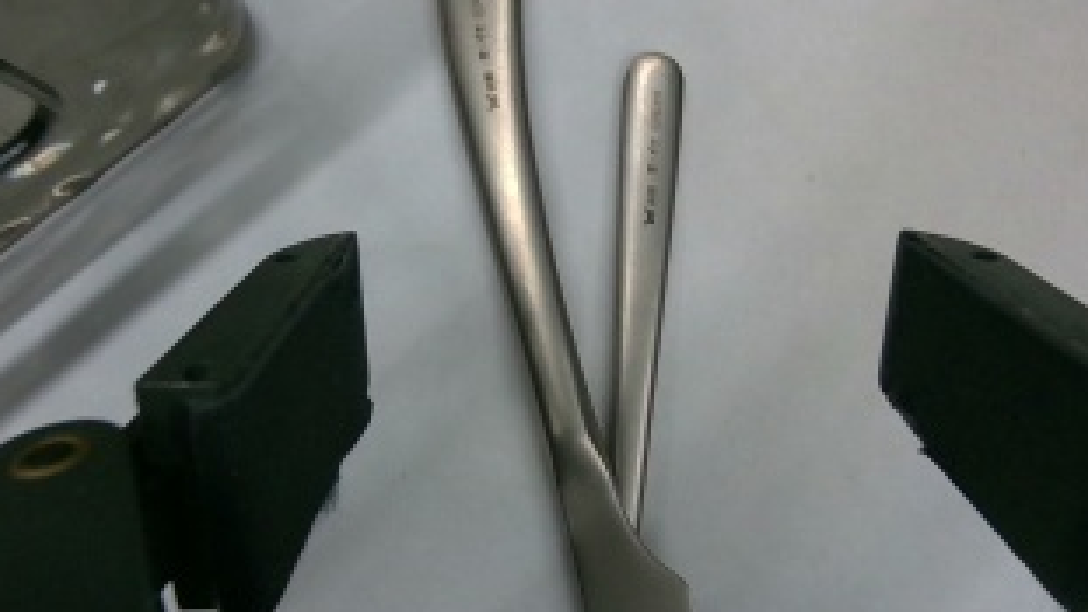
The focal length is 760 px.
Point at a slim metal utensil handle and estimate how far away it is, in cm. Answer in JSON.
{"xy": [652, 82], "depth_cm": 16.4}
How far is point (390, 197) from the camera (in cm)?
15.5
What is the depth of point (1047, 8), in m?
0.184
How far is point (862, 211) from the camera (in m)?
0.170
